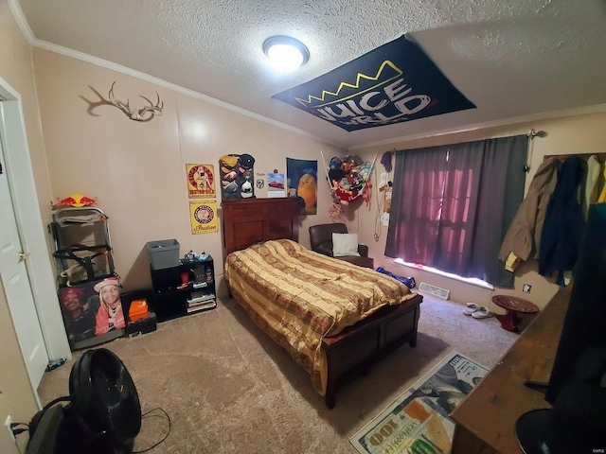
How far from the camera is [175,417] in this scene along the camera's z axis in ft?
4.98

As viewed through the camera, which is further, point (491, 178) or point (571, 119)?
point (491, 178)

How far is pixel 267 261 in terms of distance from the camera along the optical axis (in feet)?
9.00

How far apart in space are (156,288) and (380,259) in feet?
10.5

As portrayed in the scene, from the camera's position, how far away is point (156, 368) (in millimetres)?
1930

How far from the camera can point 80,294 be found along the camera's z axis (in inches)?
81.6

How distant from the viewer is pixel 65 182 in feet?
7.16

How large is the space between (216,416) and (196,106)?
303 centimetres

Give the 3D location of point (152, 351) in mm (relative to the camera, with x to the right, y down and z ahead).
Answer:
(-1385, 1149, 2129)

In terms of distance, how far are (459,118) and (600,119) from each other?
41.0 inches

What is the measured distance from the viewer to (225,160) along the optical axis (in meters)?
2.96

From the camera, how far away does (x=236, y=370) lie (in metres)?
1.91

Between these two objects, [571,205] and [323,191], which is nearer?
[571,205]

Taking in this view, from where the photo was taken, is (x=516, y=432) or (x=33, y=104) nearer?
(x=516, y=432)

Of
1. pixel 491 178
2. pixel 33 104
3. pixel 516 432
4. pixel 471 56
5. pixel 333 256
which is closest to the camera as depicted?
pixel 516 432

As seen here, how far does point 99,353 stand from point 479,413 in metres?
1.72

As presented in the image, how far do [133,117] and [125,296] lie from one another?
1918mm

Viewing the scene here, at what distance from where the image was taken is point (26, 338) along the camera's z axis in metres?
1.63

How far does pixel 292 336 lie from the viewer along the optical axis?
1756mm

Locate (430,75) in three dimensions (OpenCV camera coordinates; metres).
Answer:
(1.01, -1.21, 1.83)

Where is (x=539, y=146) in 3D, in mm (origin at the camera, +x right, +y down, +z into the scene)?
(2370, -812, 2314)

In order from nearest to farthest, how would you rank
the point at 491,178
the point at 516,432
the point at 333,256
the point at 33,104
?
the point at 516,432, the point at 33,104, the point at 491,178, the point at 333,256

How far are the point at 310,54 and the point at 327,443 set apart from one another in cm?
267
